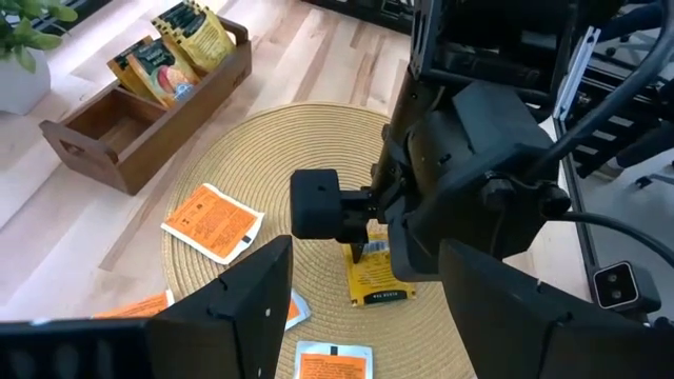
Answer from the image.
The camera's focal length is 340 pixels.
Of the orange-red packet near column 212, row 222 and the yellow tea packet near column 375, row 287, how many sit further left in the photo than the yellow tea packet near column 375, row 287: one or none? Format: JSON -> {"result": "one"}
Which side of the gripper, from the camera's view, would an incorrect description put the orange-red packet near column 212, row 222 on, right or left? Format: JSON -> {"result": "right"}
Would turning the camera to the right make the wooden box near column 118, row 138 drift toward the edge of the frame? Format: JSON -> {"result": "yes"}
